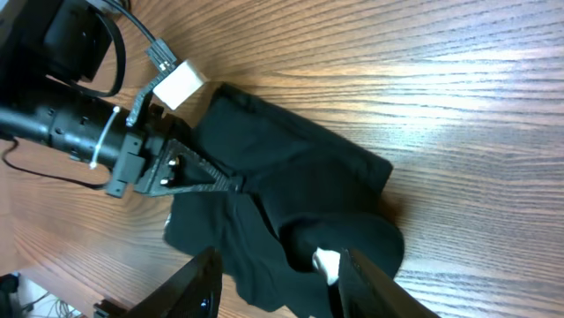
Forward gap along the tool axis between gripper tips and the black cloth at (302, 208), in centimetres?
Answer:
Approximately 15.2 centimetres.
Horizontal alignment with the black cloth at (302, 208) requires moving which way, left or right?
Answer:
Should be right.
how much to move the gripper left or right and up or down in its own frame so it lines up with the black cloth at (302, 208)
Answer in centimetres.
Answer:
It's 2.1 centimetres to the right and 8.2 centimetres down.
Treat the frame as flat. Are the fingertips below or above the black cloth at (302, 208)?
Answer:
The fingertips appear below the black cloth at (302, 208) in the frame.
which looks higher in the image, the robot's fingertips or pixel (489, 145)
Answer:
Pixel (489, 145) is higher in the image.
